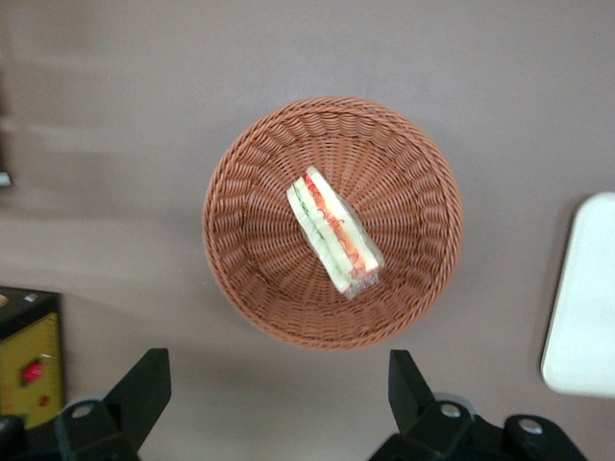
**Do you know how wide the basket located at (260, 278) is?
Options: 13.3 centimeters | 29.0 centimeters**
29.0 centimeters

